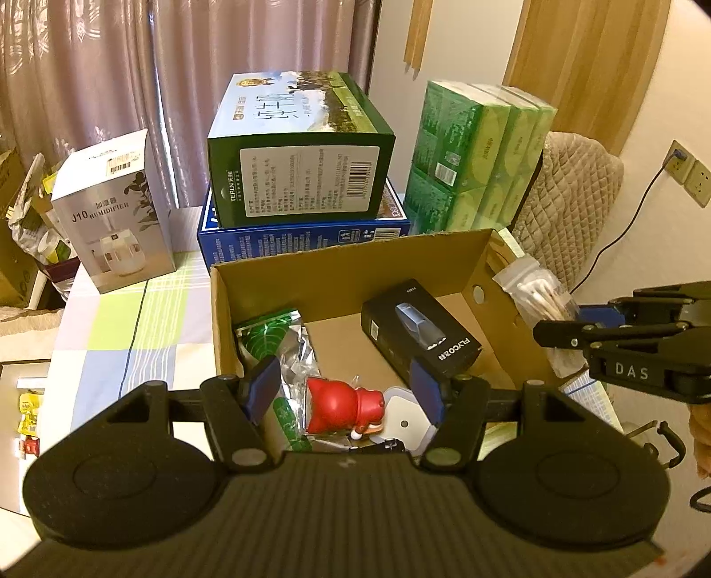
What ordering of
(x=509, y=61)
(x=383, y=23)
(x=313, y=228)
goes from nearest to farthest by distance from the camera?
(x=313, y=228) → (x=509, y=61) → (x=383, y=23)

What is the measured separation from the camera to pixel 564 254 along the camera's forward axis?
0.792 metres

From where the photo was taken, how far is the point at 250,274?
32.1 centimetres

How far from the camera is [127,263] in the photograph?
392 mm

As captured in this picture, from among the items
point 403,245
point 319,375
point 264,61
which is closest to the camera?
point 319,375

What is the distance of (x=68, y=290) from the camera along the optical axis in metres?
0.767

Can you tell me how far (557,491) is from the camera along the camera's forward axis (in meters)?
0.043

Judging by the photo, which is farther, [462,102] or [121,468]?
[462,102]

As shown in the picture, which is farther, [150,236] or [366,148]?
[150,236]

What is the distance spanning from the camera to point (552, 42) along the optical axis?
1.333 ft

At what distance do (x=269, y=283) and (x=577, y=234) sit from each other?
83.7cm

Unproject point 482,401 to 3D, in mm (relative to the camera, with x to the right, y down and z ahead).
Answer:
(37, 33, 82)

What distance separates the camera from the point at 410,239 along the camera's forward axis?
0.353m

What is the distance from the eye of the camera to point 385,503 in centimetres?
4.8

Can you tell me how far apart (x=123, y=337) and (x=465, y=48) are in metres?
0.823

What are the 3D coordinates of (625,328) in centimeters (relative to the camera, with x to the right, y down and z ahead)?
(15.6, 2.6, 13.6)

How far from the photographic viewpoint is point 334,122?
33.6cm

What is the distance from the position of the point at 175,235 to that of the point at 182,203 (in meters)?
1.095

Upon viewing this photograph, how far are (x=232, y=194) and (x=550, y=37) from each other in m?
0.618

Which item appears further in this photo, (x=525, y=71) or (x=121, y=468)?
(x=525, y=71)

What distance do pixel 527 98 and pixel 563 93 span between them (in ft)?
0.660

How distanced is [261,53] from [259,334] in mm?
1174

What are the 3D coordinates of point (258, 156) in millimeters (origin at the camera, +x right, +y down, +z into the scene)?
(-93, -131, 323)
